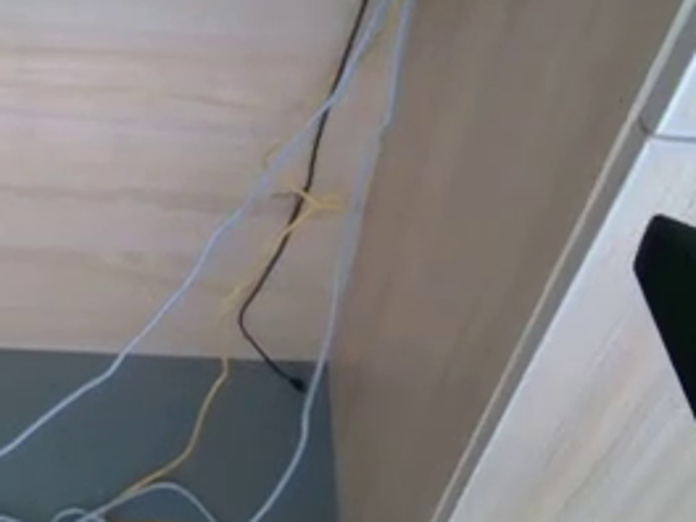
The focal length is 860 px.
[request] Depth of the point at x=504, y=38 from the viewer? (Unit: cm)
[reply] 64.8 cm.
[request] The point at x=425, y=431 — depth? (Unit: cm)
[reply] Depth: 77.9 cm.
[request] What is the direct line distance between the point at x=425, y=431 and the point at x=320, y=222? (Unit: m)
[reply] Looks like 0.370 m.
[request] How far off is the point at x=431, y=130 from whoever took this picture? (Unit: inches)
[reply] Looks like 32.2 in.
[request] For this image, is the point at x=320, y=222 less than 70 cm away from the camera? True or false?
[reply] false
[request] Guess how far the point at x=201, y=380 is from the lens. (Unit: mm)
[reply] Roughly 1205 mm from the viewpoint.
